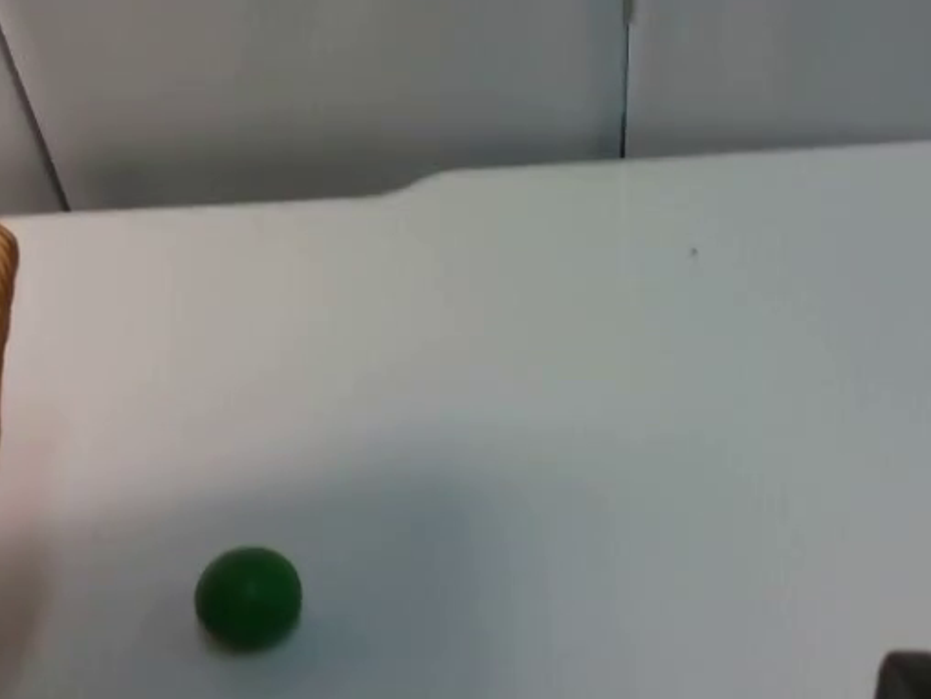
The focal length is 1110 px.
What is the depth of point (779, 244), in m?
0.668
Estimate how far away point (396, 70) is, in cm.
74.7
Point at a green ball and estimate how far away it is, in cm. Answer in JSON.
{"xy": [248, 595], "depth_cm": 45.7}
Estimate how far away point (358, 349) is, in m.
0.616
